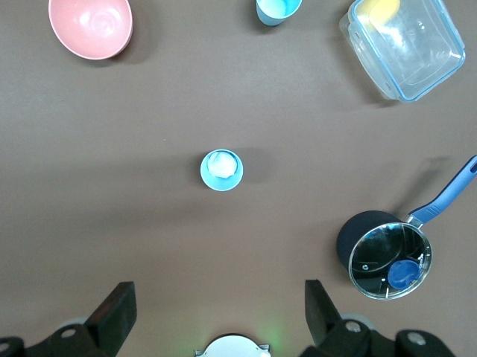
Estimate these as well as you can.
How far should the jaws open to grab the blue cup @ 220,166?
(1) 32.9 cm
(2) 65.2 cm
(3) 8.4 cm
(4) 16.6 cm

3

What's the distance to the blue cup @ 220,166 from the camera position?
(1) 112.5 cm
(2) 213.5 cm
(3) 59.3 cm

3

